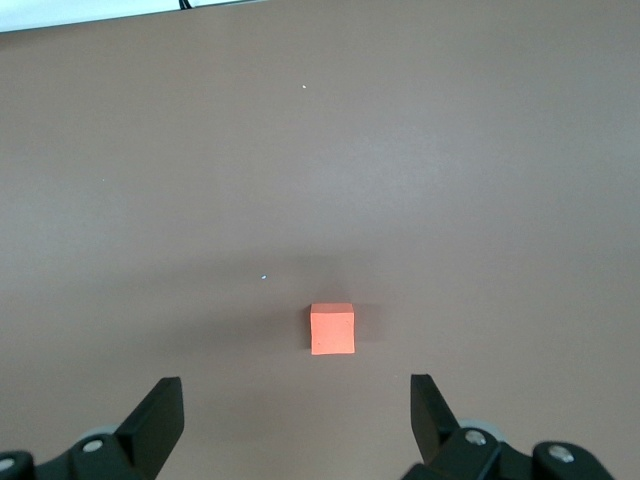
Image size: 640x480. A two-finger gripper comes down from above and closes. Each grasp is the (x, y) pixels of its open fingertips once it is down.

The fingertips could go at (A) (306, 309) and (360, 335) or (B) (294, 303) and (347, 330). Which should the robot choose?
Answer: A

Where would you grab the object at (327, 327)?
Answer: [[305, 327], [359, 327]]

